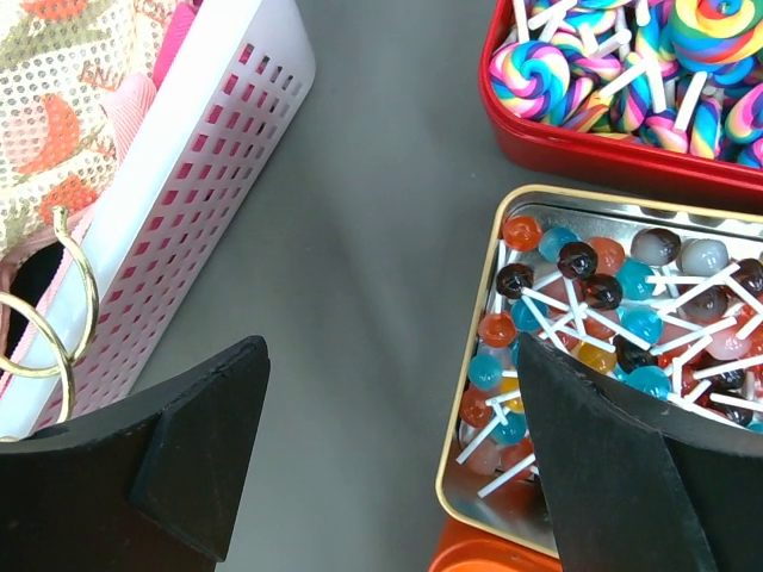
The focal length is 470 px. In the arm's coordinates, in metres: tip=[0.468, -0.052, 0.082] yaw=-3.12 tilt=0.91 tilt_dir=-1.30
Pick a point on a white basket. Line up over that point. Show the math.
White basket: pixel (236, 84)
Spot straight below the gripper: (434, 329)
Offset right in the picture: about -0.045 m
Offset up in the picture: about 0.083 m
Picture right, in the arm's axes = (cos(yaw), sin(yaw)) = (cos(-3.12), sin(-3.12)) = (-1.000, -0.022)
Picture up, in the arm's axes = (-sin(yaw), cos(yaw)) = (0.022, -1.000)
Move = offset right * picture right + offset up * picture up = -0.045 * (-1.000, -0.022) + 0.083 * (0.022, -1.000) = (0.047, -0.082) m
New position = tip + move = (0.468, -0.052) + (0.047, -0.082) = (0.515, -0.134) m
Distance to move = sqrt(0.047^2 + (-0.082)^2) = 0.095 m
Lined up to begin with (within 0.02 m)? 0.095 >= 0.02, so no
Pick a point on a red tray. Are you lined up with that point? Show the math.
Red tray: pixel (647, 172)
Spot straight below the gripper: (434, 329)
Offset right in the picture: about 0.076 m
Offset up in the picture: about 0.052 m
Picture right, in the arm's axes = (cos(yaw), sin(yaw)) = (cos(-3.12), sin(-3.12)) = (-1.000, -0.022)
Picture up, in the arm's axes = (-sin(yaw), cos(yaw)) = (0.022, -1.000)
Move = offset right * picture right + offset up * picture up = 0.076 * (-1.000, -0.022) + 0.052 * (0.022, -1.000) = (-0.075, -0.054) m
New position = tip + move = (0.468, -0.052) + (-0.075, -0.054) = (0.393, -0.106) m
Distance to move = sqrt((-0.075)^2 + (-0.054)^2) = 0.092 m
Lined up (within 0.02 m)? 0.092 >= 0.02, so no
